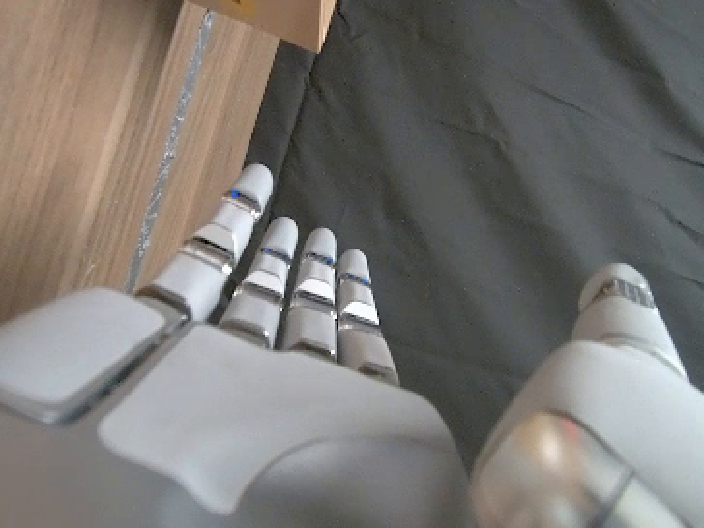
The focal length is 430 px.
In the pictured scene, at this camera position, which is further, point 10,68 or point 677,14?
point 677,14

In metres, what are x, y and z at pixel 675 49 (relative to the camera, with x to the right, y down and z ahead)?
(0.501, -0.308, 0.640)

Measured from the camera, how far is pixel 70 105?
0.182 metres

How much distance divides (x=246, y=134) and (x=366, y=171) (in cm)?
16.8

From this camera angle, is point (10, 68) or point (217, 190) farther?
point (217, 190)

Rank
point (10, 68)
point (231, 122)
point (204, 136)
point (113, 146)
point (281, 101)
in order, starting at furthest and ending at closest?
1. point (281, 101)
2. point (231, 122)
3. point (204, 136)
4. point (113, 146)
5. point (10, 68)

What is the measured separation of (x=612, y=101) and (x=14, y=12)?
72.0 cm

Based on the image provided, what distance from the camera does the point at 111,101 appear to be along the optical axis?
0.691ft

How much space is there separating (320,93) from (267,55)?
0.093 meters

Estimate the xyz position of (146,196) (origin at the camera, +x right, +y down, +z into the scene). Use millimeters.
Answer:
(-134, -41, 282)

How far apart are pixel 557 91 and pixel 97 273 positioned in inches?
24.92

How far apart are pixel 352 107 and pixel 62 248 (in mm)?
449

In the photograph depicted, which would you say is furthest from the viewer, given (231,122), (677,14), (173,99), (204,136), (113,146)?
(677,14)

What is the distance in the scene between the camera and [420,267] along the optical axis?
0.607 metres

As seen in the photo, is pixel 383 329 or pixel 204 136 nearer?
pixel 204 136

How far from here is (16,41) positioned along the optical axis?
0.145 metres

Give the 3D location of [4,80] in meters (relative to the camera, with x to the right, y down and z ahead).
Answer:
(-0.116, -0.057, 0.145)

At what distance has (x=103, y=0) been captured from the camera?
0.182 metres

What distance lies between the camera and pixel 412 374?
24.10 inches

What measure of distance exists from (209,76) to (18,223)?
8.02 inches

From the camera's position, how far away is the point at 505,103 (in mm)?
613

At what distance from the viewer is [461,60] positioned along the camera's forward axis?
1.981 ft

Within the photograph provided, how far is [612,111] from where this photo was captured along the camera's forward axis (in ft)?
2.073
